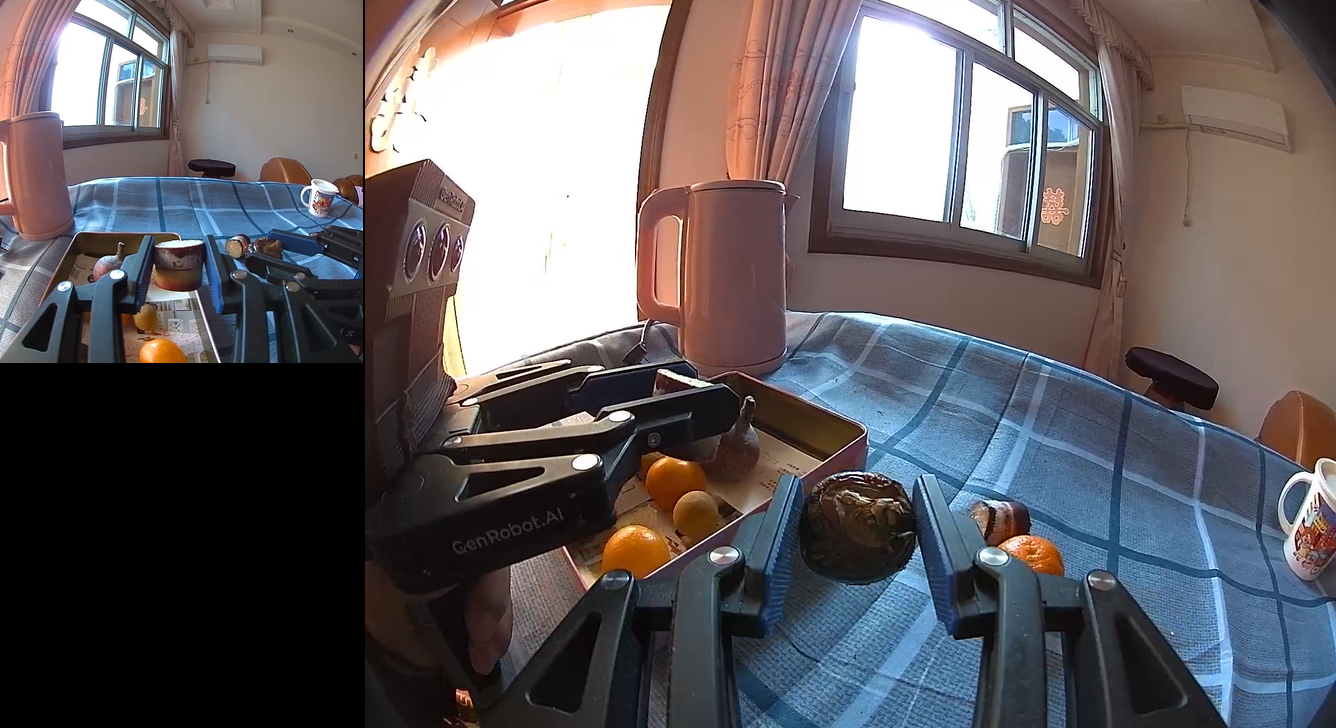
1. Camera distance of the open tin at x=125, y=235 in centimeters? Tell me briefly.
It's about 23.2 cm away.
2. Please determine whether the small yellow fruit at x=147, y=317 is closer to the camera than the stubby fruit chunk at x=177, y=266.
Nope
3. Give me the range from the camera to the stemmed reddish bulb-like fruit at x=107, y=266. Report lengths in centimeters. Tell me briefly.
Approximately 16.4 cm.
4. how far away is the spot at x=236, y=78 from the camera in this shot
Report lengths in centimeters. Tell me briefly.
Somewhere near 223.9 cm.
5. distance camera the pink kettle at x=28, y=176
Report lengths in centimeters. Tell me briefly.
Maybe 22.5 cm.
